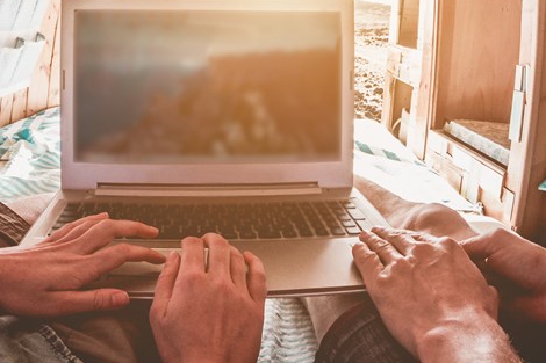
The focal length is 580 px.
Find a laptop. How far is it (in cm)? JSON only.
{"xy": [214, 130], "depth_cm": 67.4}
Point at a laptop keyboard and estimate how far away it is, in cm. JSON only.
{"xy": [231, 219], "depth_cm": 62.5}
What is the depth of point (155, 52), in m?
0.664
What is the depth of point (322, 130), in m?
0.677
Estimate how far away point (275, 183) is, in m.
0.674
